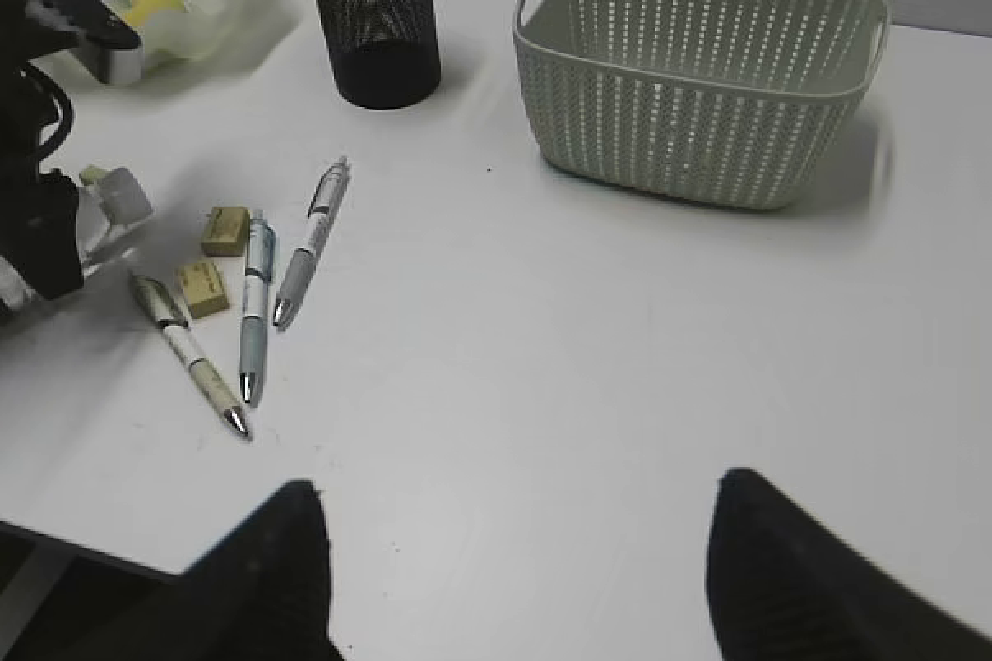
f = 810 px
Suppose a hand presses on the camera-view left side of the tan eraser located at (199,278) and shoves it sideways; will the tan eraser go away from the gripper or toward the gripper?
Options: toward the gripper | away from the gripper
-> toward the gripper
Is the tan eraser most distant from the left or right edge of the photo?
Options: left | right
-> right
